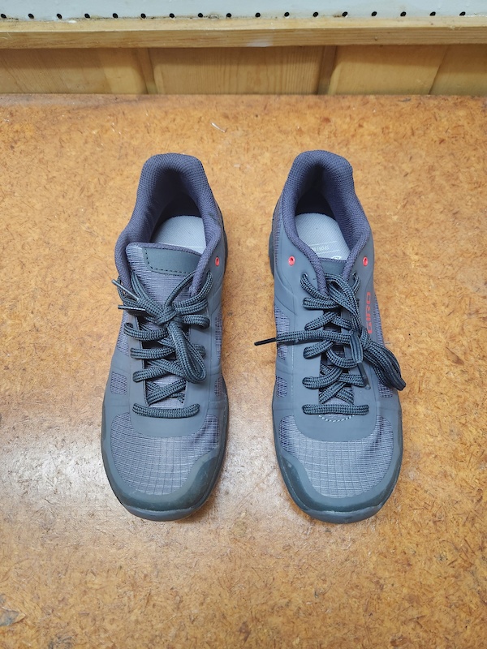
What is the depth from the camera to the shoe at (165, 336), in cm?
34.5
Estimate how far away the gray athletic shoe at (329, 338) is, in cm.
34.5
